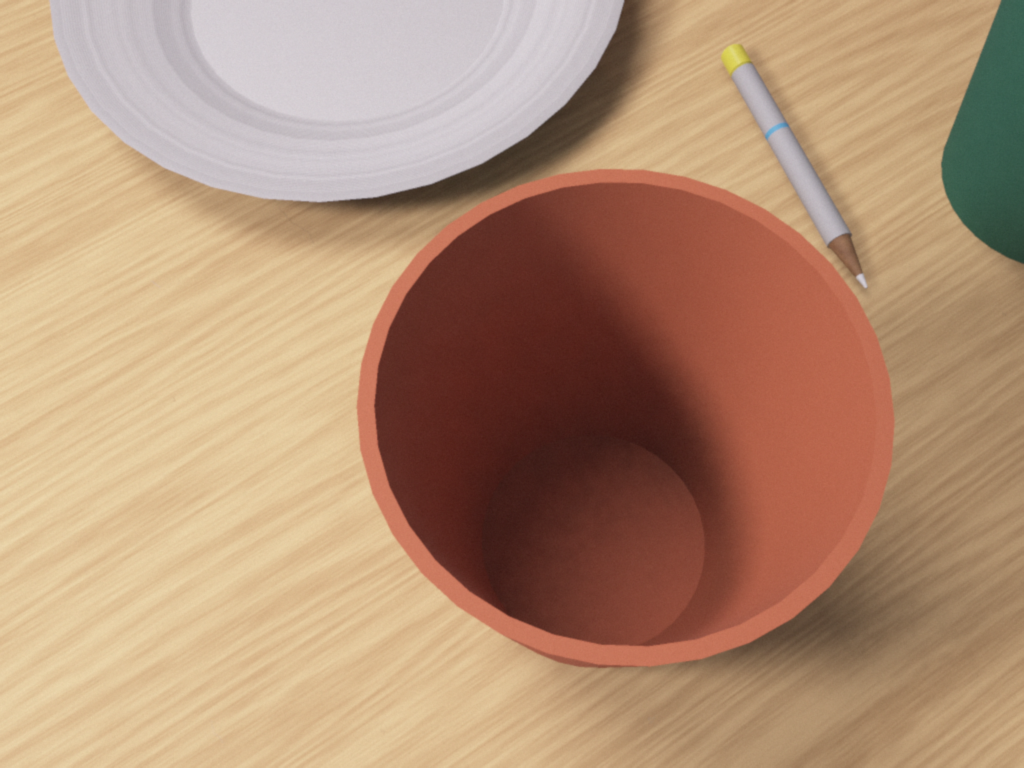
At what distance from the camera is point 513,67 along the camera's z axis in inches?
12.61

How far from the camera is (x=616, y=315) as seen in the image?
23.0 centimetres

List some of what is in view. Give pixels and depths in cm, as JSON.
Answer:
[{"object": "pen", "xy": [792, 158], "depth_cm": 30.9}]

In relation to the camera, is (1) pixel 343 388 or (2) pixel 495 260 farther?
(1) pixel 343 388

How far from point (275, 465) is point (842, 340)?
16.0cm

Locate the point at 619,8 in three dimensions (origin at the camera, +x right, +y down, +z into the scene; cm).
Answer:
(3.3, -11.6, 31.8)

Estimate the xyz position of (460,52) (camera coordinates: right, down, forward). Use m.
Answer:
(-0.017, -0.106, 0.331)

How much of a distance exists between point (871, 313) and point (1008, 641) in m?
0.095

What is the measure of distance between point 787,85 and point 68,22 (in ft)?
0.743

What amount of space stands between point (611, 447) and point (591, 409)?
0.053 feet

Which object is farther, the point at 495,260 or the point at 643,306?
the point at 643,306

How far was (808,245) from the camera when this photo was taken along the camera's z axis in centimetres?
18.7

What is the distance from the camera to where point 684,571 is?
0.264 metres

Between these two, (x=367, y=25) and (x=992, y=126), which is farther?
(x=367, y=25)

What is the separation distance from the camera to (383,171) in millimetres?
299

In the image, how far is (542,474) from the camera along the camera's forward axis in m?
0.275

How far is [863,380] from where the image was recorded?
7.06 inches

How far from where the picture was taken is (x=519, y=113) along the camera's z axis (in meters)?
0.306
